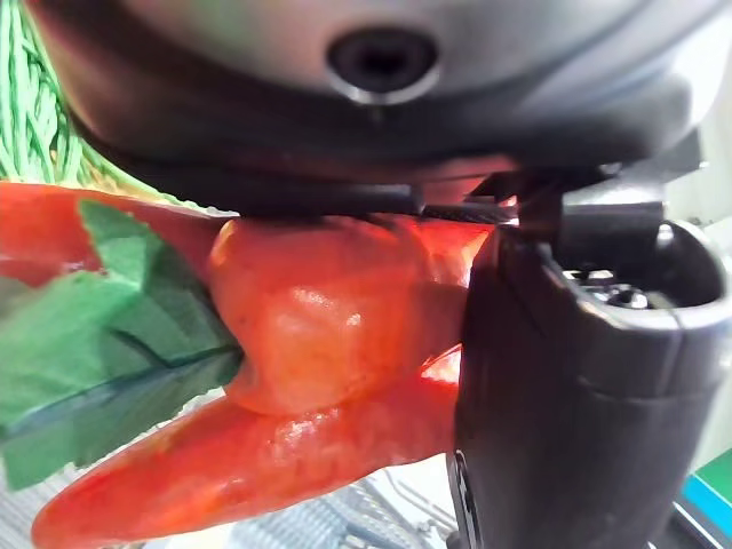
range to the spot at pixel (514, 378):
2.5 in
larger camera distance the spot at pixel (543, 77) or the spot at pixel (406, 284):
The spot at pixel (406, 284)
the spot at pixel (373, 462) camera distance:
3.6 in
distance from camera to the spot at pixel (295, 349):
2.7 in
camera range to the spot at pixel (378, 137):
1.9 in
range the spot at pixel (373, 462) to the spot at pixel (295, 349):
1.8 in
